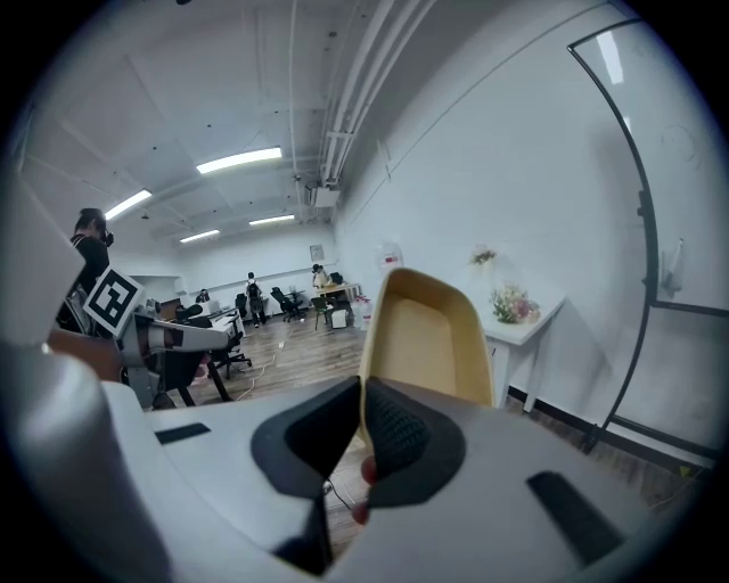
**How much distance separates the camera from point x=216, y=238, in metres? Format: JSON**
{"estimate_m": 4.470}

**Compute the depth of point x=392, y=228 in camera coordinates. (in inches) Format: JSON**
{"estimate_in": 83.9}

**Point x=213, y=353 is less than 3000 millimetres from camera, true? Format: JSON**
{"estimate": true}

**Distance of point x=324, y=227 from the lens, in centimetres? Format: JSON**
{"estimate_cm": 565.8}

